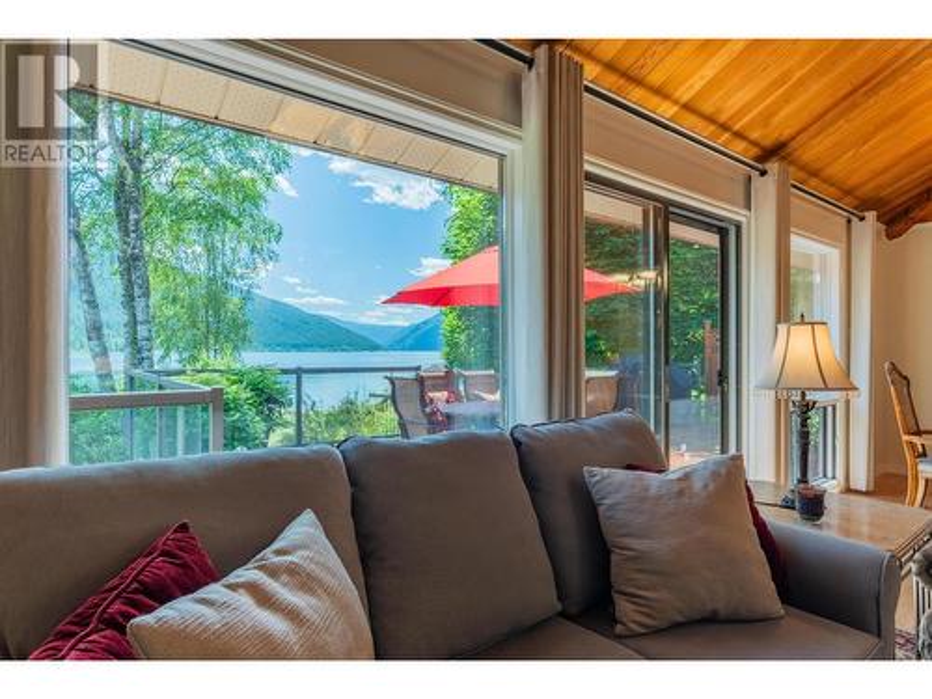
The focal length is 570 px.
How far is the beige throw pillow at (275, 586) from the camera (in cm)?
88.4
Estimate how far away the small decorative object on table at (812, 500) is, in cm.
195.6
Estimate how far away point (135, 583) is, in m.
0.88
